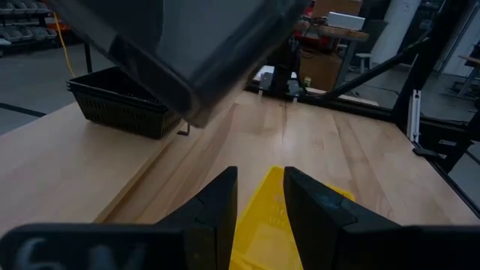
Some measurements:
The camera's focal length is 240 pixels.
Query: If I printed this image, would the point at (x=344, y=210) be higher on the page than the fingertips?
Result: No.
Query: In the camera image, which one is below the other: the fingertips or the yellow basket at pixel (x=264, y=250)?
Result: The yellow basket at pixel (x=264, y=250).
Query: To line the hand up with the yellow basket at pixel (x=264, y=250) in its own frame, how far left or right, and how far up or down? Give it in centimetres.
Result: Right 1.6 centimetres, then down 17.0 centimetres.
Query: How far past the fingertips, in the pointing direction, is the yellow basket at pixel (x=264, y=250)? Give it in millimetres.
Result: 128 millimetres.
